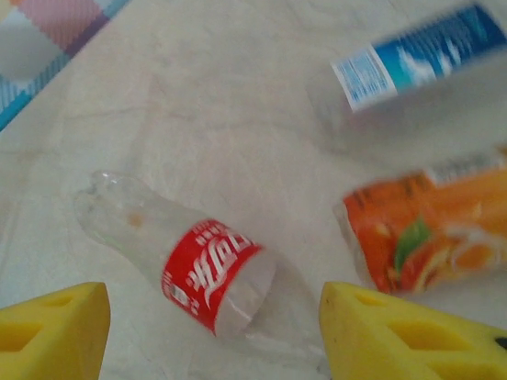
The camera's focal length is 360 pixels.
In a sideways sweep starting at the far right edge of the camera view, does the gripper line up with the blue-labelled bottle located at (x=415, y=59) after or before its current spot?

before

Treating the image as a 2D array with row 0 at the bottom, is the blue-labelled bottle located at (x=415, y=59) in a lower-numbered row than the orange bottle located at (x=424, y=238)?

no

